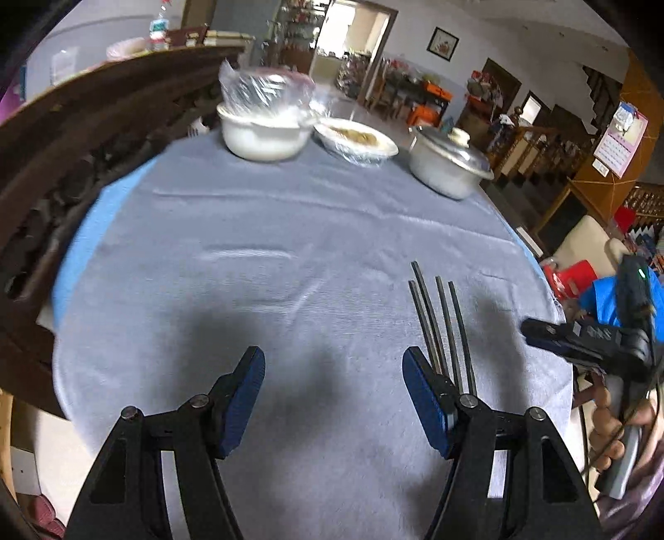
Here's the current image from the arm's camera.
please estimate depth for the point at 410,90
117.1 inches.
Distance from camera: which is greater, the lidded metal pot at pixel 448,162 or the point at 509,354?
The lidded metal pot at pixel 448,162.
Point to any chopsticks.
449,329
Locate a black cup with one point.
Not in view.
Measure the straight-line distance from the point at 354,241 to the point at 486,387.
9.6 inches.
